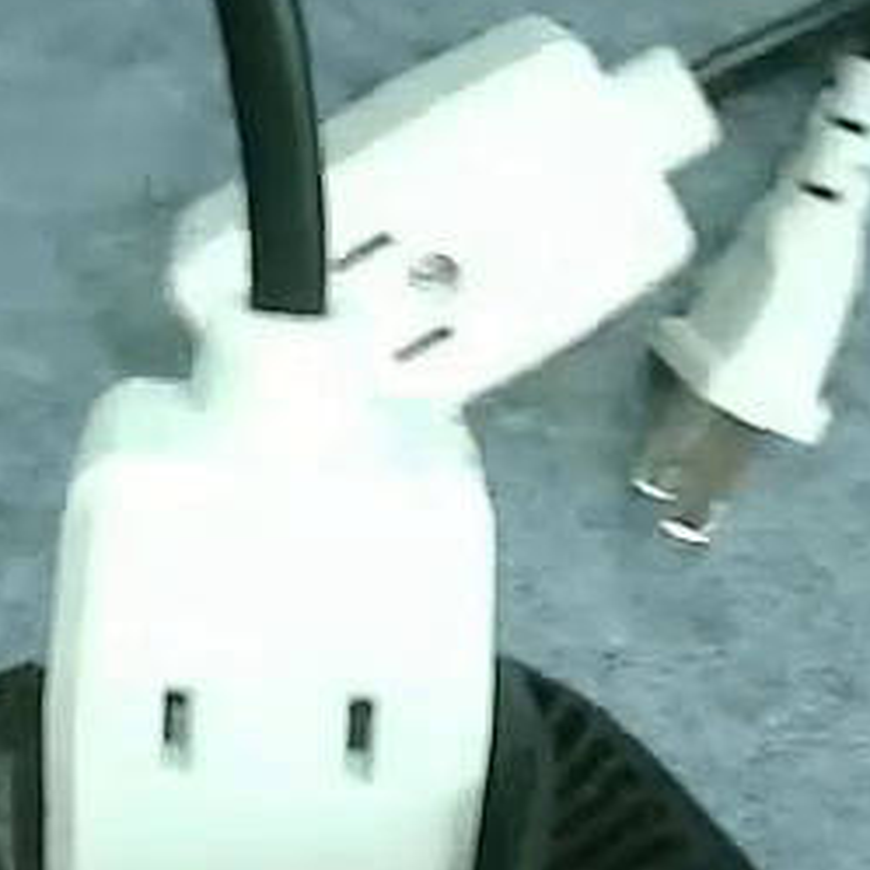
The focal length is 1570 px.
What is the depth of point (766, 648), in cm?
21.0
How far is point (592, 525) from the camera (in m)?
0.202
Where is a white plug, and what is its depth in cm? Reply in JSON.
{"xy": [270, 623], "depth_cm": 11.1}
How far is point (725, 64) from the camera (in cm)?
17.5
